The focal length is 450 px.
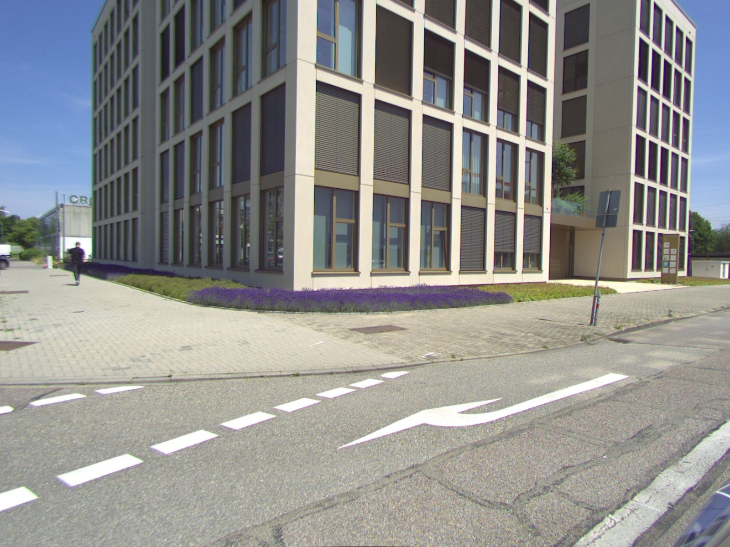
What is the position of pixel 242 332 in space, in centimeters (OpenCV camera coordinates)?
(-250, 117, 928)

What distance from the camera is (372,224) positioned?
1822 centimetres

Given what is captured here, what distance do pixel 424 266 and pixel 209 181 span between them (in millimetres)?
10964

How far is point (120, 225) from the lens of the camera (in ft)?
117

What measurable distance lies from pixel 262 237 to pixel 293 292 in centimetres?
445

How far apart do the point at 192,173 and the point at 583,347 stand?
2092cm

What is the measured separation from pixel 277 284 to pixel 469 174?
11087mm

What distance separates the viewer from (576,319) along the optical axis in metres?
12.6

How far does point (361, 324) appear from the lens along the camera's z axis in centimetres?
1051

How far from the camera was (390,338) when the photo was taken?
9.16 m

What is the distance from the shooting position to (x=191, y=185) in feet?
77.9

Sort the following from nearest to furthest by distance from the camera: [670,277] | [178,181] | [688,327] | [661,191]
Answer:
[688,327] → [178,181] → [670,277] → [661,191]

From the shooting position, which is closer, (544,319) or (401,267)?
(544,319)

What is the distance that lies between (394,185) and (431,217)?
2.68 meters

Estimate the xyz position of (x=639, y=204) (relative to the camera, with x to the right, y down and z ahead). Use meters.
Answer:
(21.12, -5.13, 34.72)

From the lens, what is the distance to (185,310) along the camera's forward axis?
11.9 m

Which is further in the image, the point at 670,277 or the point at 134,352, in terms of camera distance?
the point at 670,277

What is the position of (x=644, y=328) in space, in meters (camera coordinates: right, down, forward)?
(7.38, 1.41, 11.93)

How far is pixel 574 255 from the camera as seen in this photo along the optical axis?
36.9m

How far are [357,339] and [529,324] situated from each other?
5295mm

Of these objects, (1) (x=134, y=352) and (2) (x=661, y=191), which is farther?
(2) (x=661, y=191)

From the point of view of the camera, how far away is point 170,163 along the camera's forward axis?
25.7 meters

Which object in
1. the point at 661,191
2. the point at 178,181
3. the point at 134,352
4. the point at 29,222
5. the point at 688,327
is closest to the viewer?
the point at 134,352
